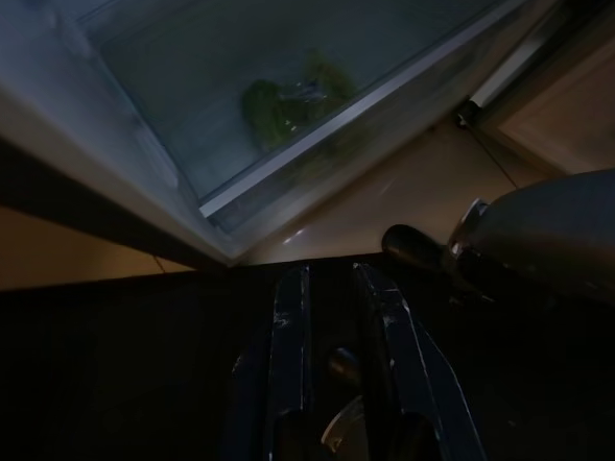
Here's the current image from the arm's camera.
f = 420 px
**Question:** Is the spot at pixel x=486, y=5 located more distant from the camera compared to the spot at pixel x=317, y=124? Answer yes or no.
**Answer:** yes

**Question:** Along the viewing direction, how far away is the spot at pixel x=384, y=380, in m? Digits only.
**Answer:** 0.072

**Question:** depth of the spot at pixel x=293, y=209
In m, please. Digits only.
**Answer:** 0.585

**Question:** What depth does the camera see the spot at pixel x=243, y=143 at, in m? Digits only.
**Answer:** 0.469

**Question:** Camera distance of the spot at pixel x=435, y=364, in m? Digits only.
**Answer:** 0.071

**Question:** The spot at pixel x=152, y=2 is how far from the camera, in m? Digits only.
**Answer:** 0.454

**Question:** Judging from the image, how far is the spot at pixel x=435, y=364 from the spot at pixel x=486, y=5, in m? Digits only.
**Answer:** 0.503

